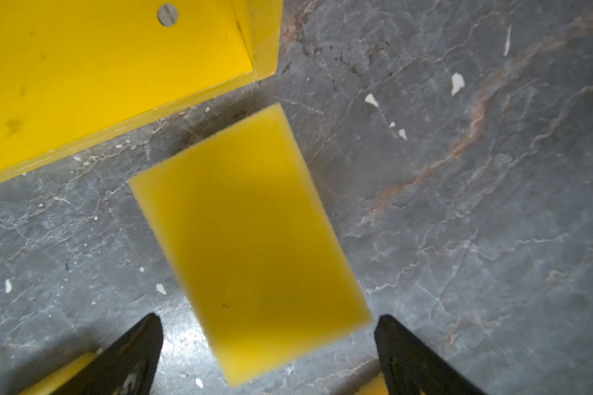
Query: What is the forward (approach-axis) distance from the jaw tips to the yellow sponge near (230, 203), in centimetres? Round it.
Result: 2
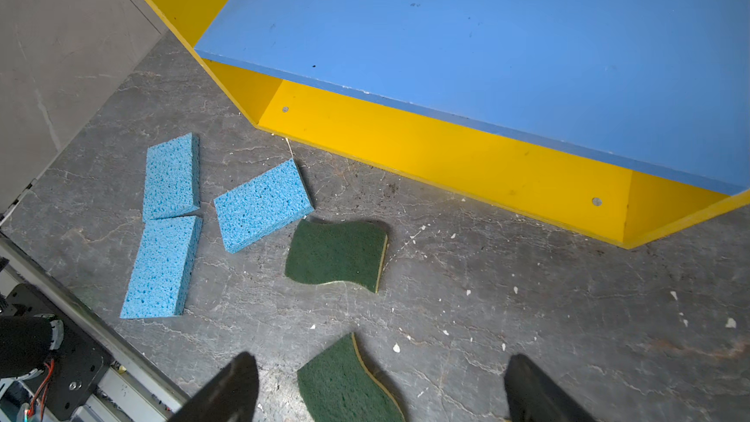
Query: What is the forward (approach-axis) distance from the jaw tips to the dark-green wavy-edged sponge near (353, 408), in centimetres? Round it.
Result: 11
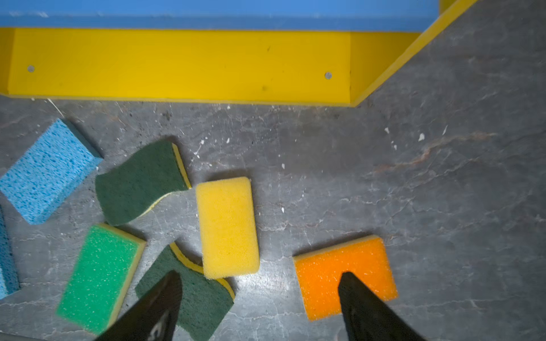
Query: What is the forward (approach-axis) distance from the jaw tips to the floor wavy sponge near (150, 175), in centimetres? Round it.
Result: 16
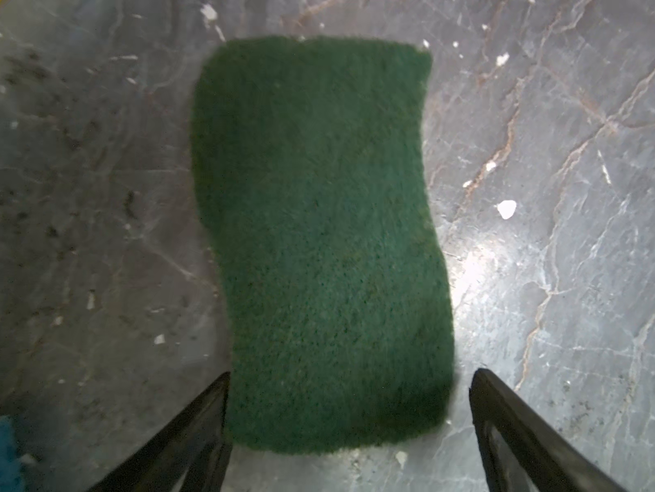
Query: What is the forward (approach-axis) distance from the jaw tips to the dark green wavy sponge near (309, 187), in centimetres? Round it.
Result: 3
